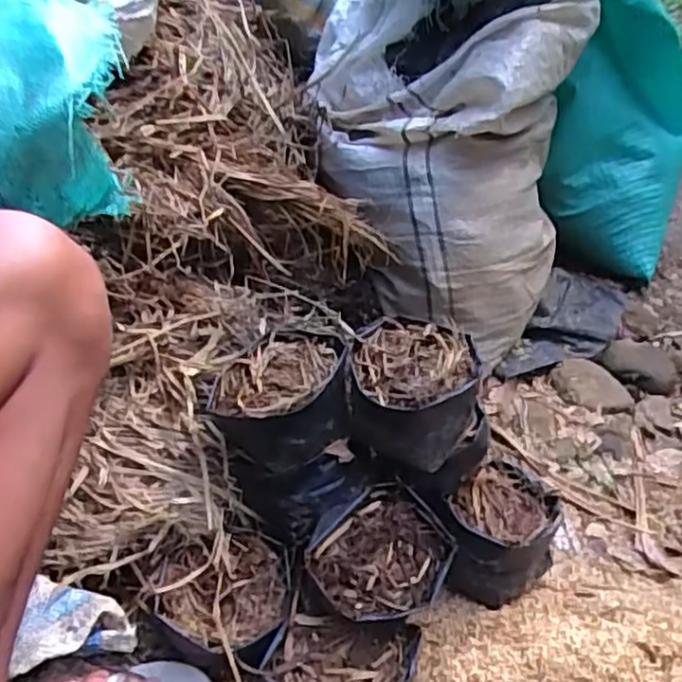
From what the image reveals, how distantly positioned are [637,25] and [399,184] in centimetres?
40.5

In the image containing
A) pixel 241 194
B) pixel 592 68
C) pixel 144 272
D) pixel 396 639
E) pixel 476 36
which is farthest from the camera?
pixel 592 68

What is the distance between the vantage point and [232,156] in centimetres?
76.1

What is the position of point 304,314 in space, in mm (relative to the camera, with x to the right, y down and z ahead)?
(-40, -29, 752)

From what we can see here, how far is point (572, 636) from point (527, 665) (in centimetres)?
5.0

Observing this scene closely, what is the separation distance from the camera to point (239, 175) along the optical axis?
29.16 inches

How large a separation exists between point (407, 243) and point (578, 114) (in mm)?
354

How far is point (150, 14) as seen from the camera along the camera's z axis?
0.758 metres

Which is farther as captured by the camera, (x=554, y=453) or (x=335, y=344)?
(x=554, y=453)

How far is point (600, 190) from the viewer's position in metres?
1.017

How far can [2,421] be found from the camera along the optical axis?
45.1cm

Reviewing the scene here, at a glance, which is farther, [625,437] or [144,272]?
[625,437]

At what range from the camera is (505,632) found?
623 mm

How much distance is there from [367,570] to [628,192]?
722mm

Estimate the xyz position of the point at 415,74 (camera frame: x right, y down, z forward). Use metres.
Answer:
(0.092, -0.329, 0.852)

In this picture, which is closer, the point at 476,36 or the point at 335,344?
the point at 335,344

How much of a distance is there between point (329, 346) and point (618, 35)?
62.6 cm

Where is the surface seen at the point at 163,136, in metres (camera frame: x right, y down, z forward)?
(-0.180, -0.207, 0.702)

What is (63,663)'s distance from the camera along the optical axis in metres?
0.634

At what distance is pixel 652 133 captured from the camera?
1.026 metres

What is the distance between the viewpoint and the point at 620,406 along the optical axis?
889 mm

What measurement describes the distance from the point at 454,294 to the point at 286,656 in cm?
45.7

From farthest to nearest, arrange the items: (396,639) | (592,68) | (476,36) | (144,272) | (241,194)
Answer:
(592,68), (476,36), (241,194), (144,272), (396,639)
